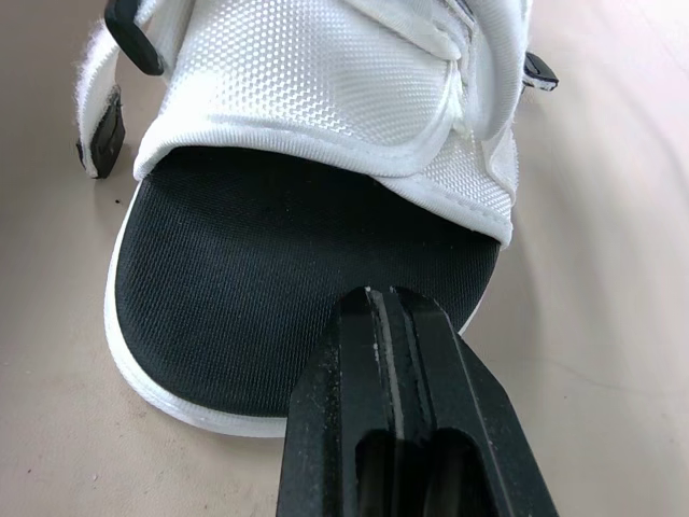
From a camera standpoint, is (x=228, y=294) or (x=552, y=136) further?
(x=552, y=136)

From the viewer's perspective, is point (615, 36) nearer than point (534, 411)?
No

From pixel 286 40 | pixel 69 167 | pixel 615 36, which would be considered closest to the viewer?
pixel 286 40

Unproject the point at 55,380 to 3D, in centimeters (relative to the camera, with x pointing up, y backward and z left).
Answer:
(-2.9, -9.6, 6.7)

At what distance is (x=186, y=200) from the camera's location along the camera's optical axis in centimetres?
9.6

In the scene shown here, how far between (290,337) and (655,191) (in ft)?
0.701

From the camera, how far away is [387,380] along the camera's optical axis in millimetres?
61

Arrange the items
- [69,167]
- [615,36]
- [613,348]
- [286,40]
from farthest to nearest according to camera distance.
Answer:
[615,36] > [613,348] > [69,167] > [286,40]

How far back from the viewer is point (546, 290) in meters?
0.156

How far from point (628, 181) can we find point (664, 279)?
0.056m

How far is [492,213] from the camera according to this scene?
0.368ft

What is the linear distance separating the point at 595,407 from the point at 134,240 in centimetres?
14.7

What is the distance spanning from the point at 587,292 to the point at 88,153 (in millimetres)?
176

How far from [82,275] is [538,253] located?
15.5cm

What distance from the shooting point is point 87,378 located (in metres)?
0.098

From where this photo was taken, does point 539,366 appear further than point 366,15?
Yes

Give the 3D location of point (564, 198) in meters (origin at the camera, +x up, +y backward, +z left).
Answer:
(0.026, -0.188, -0.098)

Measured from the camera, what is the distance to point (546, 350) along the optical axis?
14.3 cm

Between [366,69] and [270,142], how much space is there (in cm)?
2.9

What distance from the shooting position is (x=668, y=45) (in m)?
0.313

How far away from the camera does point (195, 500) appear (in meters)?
0.092

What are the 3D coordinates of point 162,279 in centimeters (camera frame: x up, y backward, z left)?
(-0.5, -8.8, 3.9)

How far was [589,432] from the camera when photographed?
0.132 metres
